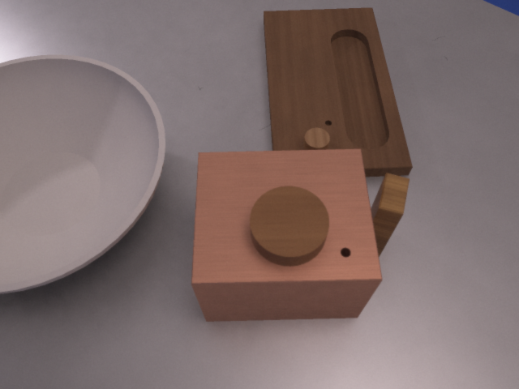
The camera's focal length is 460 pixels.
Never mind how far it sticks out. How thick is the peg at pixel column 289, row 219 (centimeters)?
About 3.9 cm.

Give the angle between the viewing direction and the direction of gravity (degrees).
About 30 degrees.

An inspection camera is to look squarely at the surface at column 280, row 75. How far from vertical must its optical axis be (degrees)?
About 0 degrees.

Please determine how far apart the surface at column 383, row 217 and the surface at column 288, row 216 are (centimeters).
About 6.4 cm.

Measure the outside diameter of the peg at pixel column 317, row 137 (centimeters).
About 1.8 cm.

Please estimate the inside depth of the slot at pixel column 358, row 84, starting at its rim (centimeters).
About 0.8 cm.

